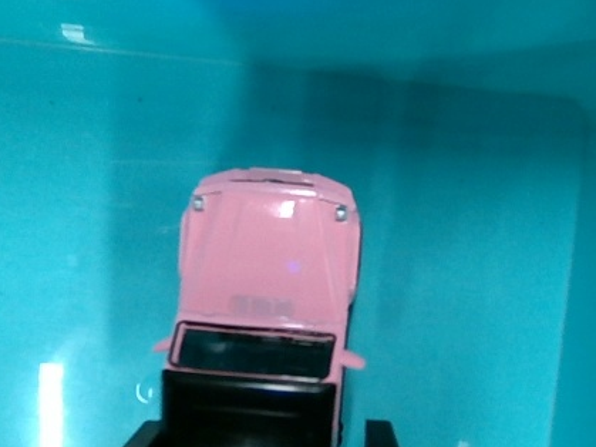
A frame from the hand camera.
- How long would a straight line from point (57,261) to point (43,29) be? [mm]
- around 72 millimeters
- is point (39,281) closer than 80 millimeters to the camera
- no
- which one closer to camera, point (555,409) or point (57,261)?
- point (57,261)
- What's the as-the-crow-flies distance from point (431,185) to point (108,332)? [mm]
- around 124 millimeters
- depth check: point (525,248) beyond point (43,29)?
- yes
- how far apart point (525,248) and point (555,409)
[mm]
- around 66 millimeters
